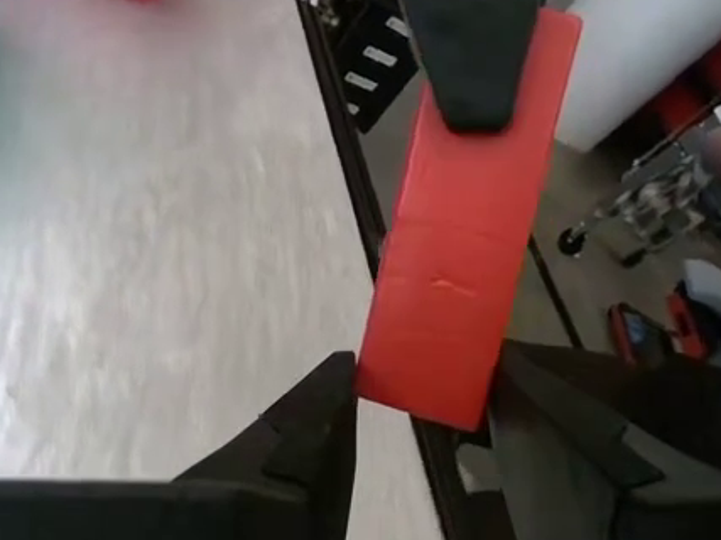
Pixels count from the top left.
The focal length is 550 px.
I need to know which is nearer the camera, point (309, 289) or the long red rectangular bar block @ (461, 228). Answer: long red rectangular bar block @ (461, 228)
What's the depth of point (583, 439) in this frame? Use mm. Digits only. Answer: 68
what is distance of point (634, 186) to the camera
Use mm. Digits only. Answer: 2121
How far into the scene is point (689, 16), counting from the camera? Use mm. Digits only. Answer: 2619
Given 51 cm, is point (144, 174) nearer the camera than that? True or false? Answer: True
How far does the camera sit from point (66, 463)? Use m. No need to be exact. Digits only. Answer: 0.19
